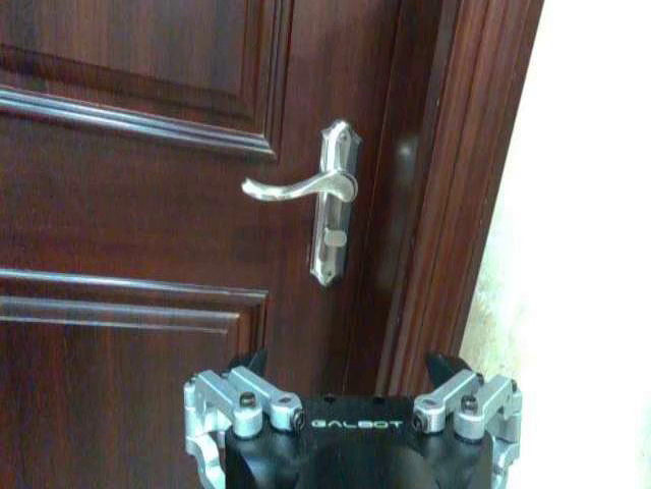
Operator: From the camera, how far is the spot at column 111, row 227?
a: 80.6 centimetres b: 39.3 centimetres
Robot: b: 39.3 centimetres
Operator: How far back from the lens is the spot at column 140, row 451?
a: 96.4 centimetres b: 47.7 centimetres
Robot: b: 47.7 centimetres
Operator: How far into the scene is the spot at column 515, row 255, counting from the camera?
a: 38.9 centimetres b: 55.0 centimetres
Robot: a: 38.9 centimetres
